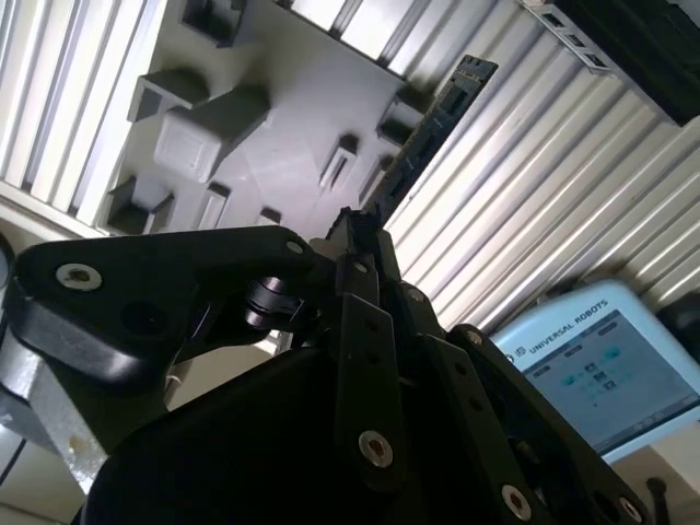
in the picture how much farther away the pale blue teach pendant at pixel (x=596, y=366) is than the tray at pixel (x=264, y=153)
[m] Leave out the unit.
0.065
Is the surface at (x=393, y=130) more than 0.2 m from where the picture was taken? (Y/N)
Y
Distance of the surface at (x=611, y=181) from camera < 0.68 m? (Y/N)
Y
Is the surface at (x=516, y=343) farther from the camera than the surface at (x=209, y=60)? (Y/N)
Y
